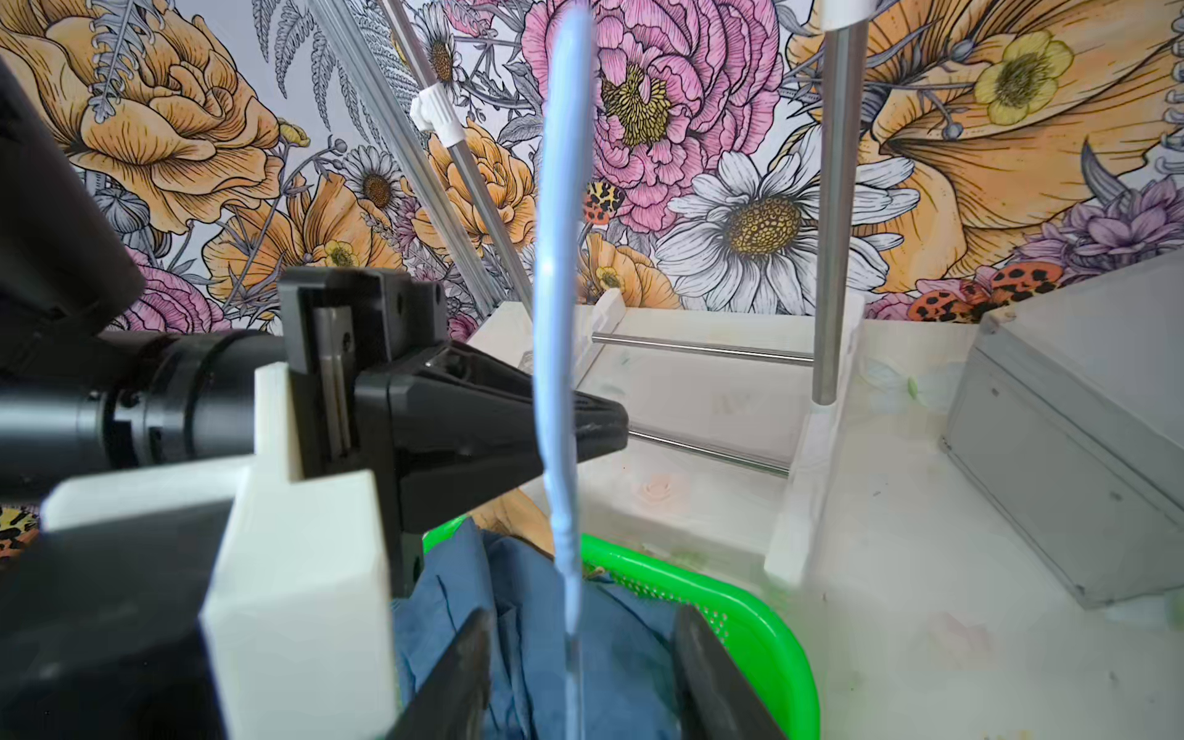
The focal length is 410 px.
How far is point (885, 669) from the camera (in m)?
0.331
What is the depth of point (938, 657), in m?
0.325
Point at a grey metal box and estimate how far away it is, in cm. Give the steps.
Position in the image: (1067, 414)
Endpoints: (1064, 288), (1064, 584)
Size in the image = 584 - 288 = 296 px
Physical size ≈ 21.5 cm
Distance from the camera = focal length × physical size / size in the image = 410 × 21.5 / 296 = 29.8 cm
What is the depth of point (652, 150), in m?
0.584
